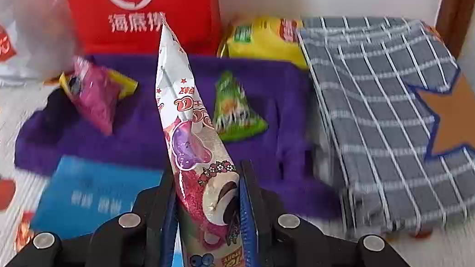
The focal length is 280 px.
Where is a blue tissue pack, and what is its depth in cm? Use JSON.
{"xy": [93, 196], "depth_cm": 21.5}
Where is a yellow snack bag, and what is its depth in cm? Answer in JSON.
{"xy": [263, 41], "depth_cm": 41.7}
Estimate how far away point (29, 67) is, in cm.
42.8
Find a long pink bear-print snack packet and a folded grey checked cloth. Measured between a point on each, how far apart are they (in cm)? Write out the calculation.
Long pink bear-print snack packet: at (199, 160), depth ≈ 10.2 cm
Folded grey checked cloth: at (399, 113), depth ≈ 30.1 cm
Gap across the image ≈ 24.8 cm
Depth gap = 30.1 - 10.2 = 19.9 cm
Straight-line distance = √(gap across the image² + depth gap²) = √(24.8² + 19.9²) = 31.8 cm
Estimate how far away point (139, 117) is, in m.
0.370
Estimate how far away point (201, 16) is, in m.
0.378
